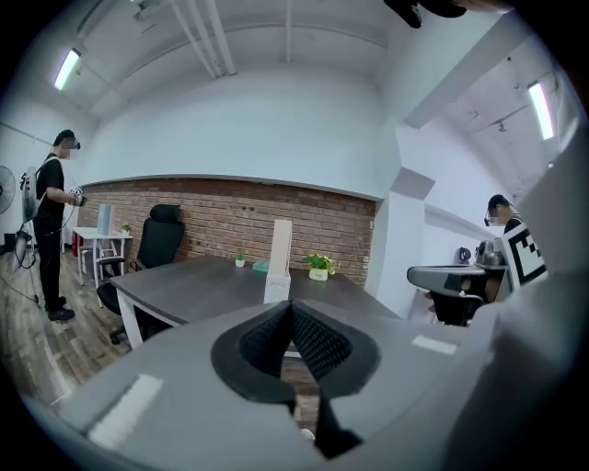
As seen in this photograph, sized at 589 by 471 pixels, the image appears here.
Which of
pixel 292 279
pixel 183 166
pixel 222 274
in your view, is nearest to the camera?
pixel 222 274

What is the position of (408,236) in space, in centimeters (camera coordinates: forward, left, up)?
(95.9, -94.6, -2.5)

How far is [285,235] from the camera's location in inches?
18.48

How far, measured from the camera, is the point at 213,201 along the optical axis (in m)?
1.11

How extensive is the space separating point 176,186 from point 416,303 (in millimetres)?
2543

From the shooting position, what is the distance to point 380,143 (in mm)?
1030

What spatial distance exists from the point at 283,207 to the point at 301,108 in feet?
3.13

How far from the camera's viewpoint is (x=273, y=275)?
471 millimetres

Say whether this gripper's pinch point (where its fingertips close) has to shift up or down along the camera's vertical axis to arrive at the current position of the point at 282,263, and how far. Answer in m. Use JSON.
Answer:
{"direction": "down", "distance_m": 0.049}

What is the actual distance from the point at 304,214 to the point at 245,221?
0.49 metres

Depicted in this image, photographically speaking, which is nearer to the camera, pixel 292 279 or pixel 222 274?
pixel 222 274

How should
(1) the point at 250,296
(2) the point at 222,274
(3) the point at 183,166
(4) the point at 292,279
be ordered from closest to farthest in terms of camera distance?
(1) the point at 250,296, (2) the point at 222,274, (4) the point at 292,279, (3) the point at 183,166

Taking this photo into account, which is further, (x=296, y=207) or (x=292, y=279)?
(x=296, y=207)

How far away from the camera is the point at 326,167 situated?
1007 millimetres

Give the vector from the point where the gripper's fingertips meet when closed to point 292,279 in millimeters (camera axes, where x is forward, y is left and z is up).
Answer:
(745, 18, -235)

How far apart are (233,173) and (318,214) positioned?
0.77 metres

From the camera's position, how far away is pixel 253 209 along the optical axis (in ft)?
3.67

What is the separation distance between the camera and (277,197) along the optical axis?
1.13 metres

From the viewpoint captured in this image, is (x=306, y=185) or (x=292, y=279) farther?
(x=306, y=185)

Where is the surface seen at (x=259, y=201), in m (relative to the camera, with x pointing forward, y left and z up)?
(1.123, 0.281, 0.267)

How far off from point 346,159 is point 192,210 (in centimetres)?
141.3

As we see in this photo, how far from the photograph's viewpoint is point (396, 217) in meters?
0.96

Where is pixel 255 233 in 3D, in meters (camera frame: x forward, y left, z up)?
(1.117, 0.315, 0.006)

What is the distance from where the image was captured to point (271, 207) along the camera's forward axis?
1125mm

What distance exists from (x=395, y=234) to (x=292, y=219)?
84.2cm

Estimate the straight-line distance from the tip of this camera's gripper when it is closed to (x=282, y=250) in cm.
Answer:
36.2

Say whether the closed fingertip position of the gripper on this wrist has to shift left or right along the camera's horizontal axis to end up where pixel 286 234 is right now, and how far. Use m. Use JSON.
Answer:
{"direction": "left", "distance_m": 0.032}
